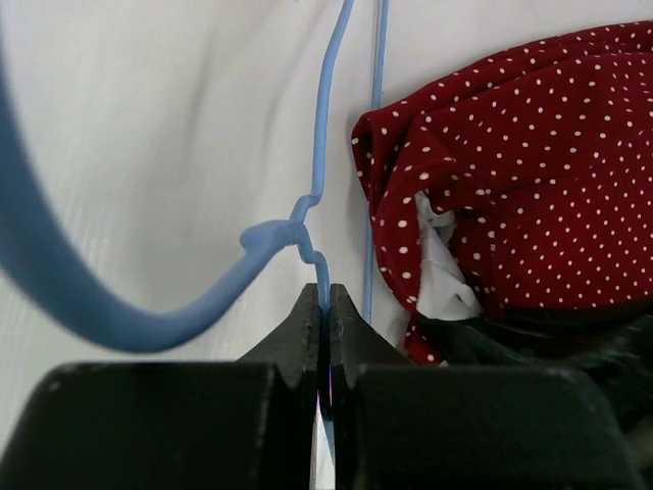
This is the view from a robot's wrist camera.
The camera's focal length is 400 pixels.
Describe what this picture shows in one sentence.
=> A black gripper is at a light blue cord above a white surface, with a crumpled dark red fabric with white dots on the right.
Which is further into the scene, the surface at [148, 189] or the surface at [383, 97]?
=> the surface at [383, 97]
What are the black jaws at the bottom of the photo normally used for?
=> Gripping and holding objects
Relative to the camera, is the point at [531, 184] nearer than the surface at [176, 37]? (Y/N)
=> N
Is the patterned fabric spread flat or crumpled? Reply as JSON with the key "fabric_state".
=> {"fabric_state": "crumpled"}
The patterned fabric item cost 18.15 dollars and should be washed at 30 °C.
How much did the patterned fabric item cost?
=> 18.15 dollars
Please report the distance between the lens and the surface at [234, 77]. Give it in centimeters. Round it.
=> 20 cm
